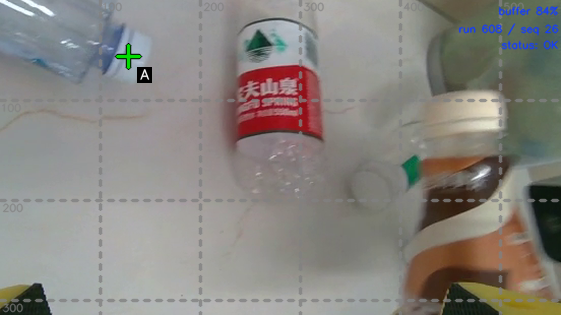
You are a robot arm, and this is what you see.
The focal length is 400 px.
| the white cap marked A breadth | 17 mm. |
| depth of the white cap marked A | 230 mm. |
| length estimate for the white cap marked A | 31 mm. |
